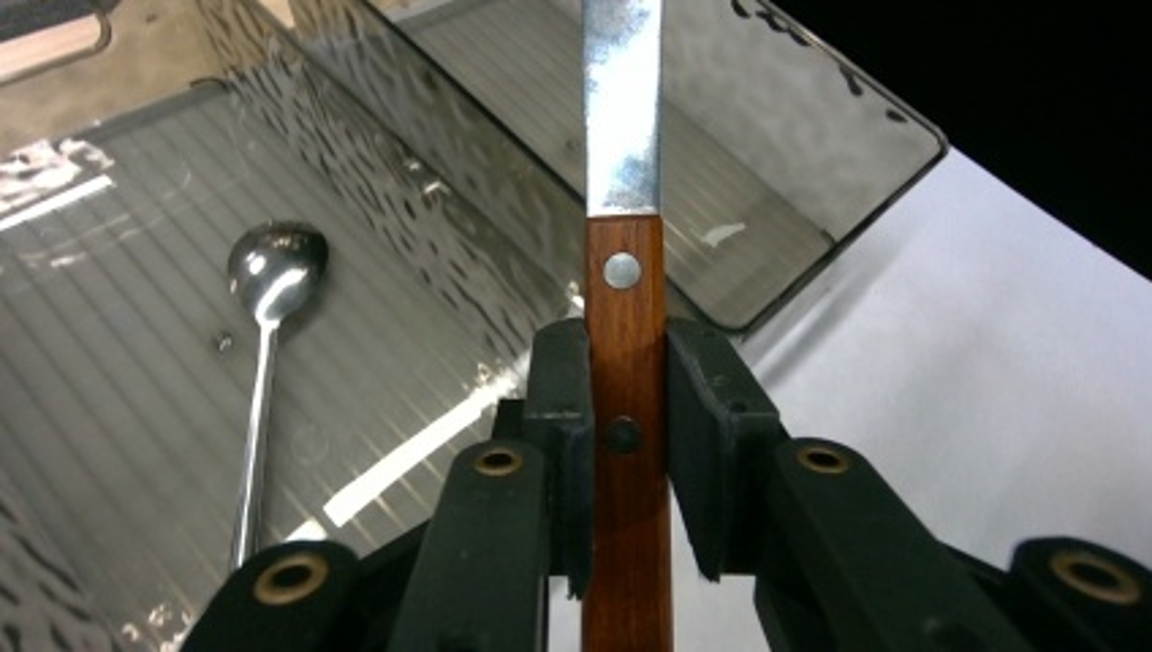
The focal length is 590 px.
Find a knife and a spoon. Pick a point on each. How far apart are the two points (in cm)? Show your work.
Knife: at (628, 590), depth ~ 8.9 cm
Spoon: at (278, 259), depth ~ 23.5 cm
Difference across the image ~ 14.4 cm
Depth difference = 23.5 - 8.9 = 14.6 cm
Straight-line distance = sqrt(difference across the image**2 + depth difference**2) = sqrt(14.4**2 + 14.6**2) = 20.5 cm
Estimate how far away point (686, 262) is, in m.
0.282
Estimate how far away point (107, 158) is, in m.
0.251
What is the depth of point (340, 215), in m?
0.261
